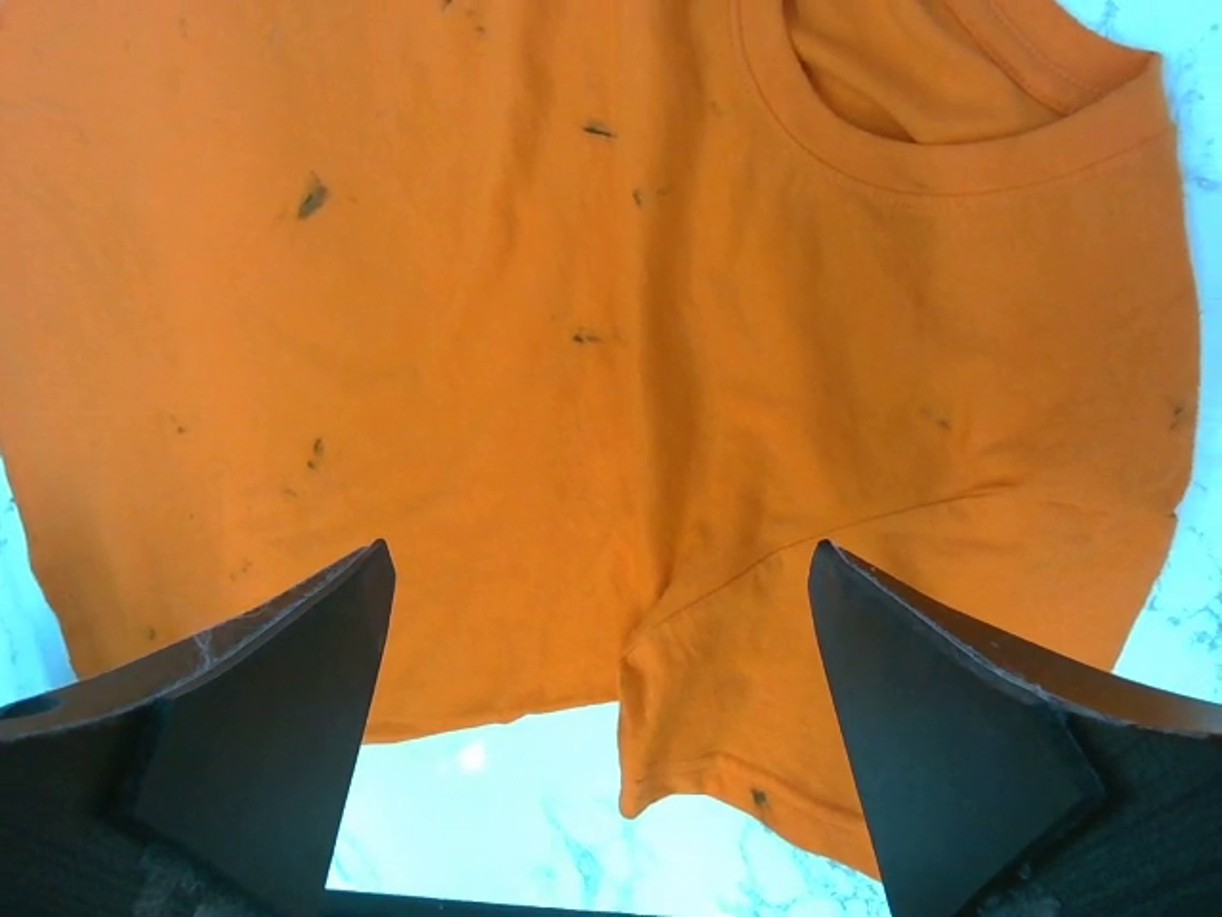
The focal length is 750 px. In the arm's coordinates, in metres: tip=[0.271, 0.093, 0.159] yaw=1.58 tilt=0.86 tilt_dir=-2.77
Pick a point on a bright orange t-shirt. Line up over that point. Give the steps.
Bright orange t-shirt: pixel (596, 304)
Going straight down, the gripper lands at: (747, 485)
Error right in the picture ≈ -0.060 m
Error up in the picture ≈ 0.071 m
Picture right, in the arm's axes = (cos(yaw), sin(yaw)) = (cos(1.58), sin(1.58)) = (-0.009, 1.000)
Picture up, in the arm's axes = (-sin(yaw), cos(yaw)) = (-1.000, -0.009)
Move = error right · picture right + error up · picture up = -0.060 · (-0.009, 1.000) + 0.071 · (-1.000, -0.009) = (-0.070, -0.061) m
Goal = tip + move = (0.271, 0.093) + (-0.070, -0.061) = (0.201, 0.032) m
Length of the move = √((-0.070)² + (-0.061)²) = 0.093 m
Lined up before the move (within 0.02 m)? 0.093 ≥ 0.02, so no
